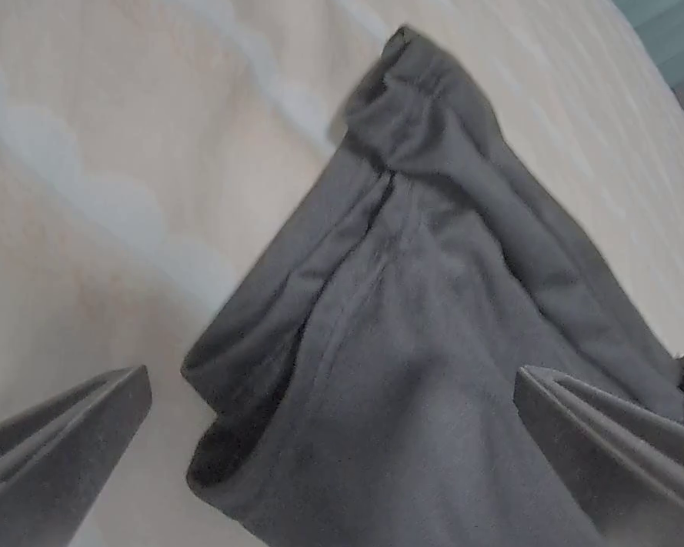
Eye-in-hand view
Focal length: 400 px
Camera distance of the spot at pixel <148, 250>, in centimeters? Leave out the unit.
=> 10.1
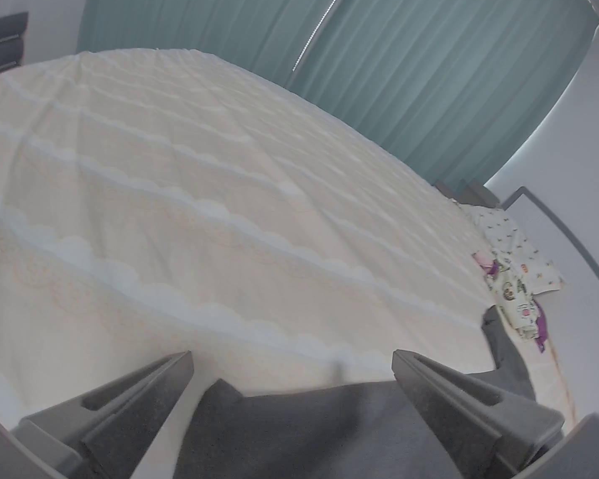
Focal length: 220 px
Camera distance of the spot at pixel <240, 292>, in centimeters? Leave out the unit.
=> 12.5
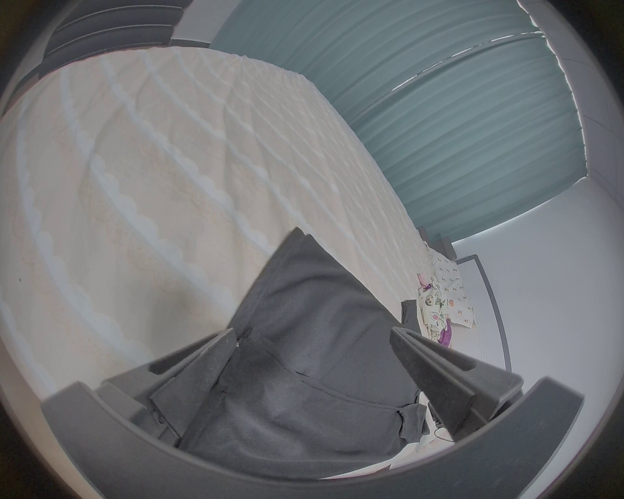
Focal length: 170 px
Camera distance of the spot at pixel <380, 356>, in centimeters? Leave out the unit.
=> 27.4
